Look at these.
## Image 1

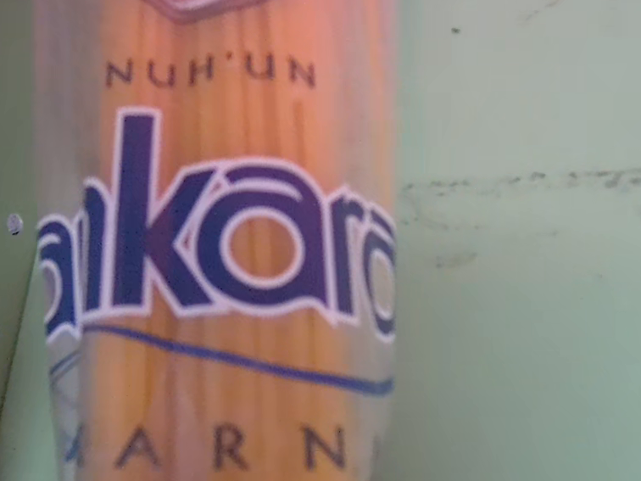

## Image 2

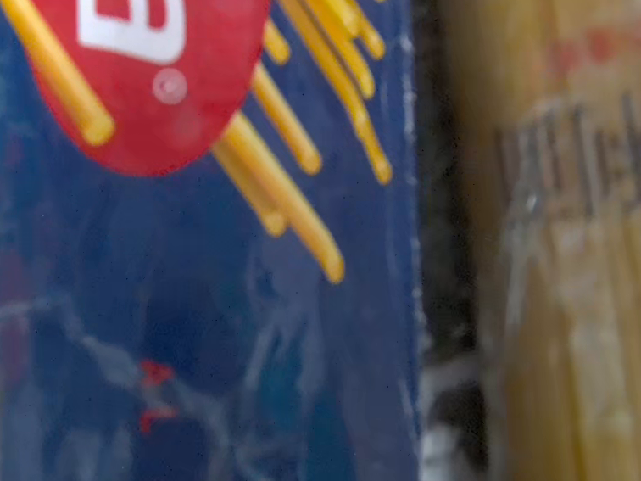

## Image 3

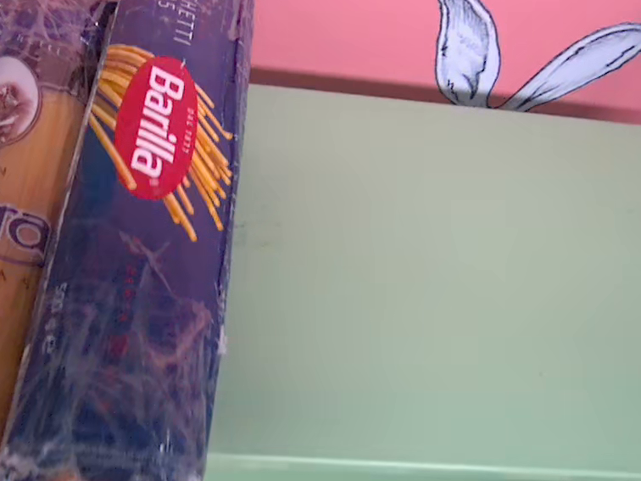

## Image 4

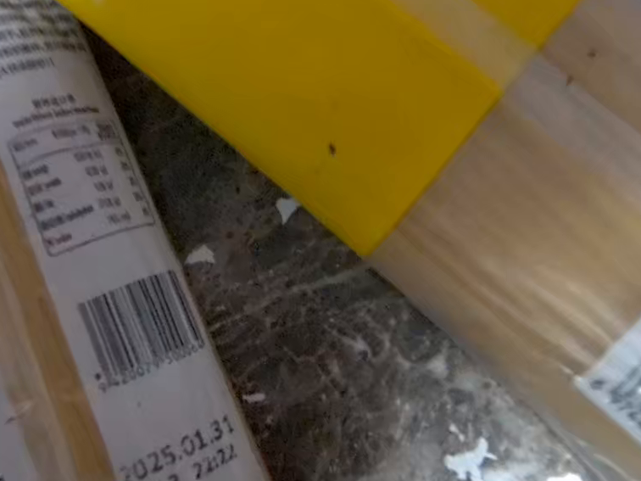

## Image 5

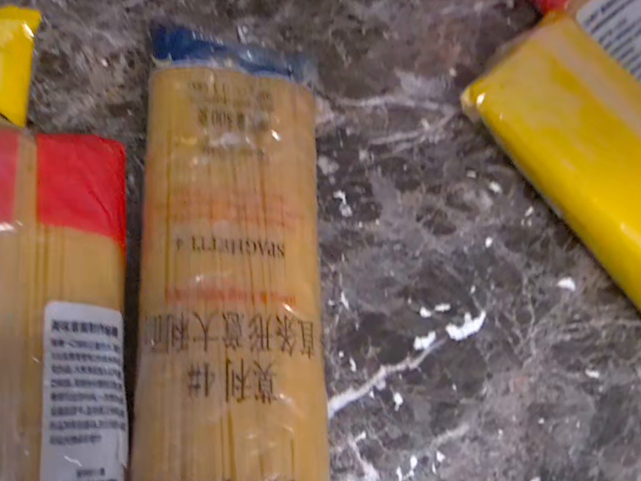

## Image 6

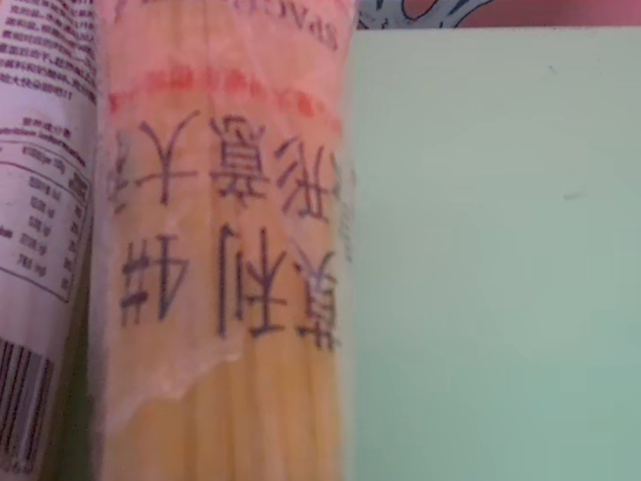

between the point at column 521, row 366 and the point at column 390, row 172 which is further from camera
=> The point at column 390, row 172 is the more distant one.
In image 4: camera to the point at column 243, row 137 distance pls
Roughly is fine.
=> Depth: 14 centimetres.
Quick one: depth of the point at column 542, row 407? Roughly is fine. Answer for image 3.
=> Its depth is about 25 centimetres.
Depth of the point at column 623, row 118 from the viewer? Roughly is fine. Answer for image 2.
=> I'd say 8 centimetres.
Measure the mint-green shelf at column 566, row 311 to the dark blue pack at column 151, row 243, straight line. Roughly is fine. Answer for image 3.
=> About 19 centimetres.
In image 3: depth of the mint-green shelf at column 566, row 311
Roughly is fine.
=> Its depth is about 28 centimetres.
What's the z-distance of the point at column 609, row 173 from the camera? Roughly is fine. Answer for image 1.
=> Close to 12 centimetres.
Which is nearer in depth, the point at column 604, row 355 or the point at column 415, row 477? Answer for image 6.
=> It looks like the point at column 415, row 477 is nearer.
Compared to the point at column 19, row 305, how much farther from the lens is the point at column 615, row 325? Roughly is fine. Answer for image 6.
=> Roughly 6 centimetres farther from the camera.
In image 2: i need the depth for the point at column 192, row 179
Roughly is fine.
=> Close to 6 centimetres.
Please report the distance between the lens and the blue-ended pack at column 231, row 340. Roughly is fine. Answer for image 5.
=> Roughly 21 centimetres.
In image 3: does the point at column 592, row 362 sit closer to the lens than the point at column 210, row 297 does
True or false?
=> false
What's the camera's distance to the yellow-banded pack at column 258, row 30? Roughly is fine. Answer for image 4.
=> It's about 13 centimetres away.
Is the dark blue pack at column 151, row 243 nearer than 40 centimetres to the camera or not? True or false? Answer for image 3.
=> true
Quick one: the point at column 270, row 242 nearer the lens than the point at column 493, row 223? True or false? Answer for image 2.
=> true
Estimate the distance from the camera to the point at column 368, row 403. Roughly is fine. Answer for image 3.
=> 23 centimetres or so.
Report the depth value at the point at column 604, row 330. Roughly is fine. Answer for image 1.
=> I'd estimate 11 centimetres.
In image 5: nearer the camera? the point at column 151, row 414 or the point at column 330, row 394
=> The point at column 151, row 414, it seems.
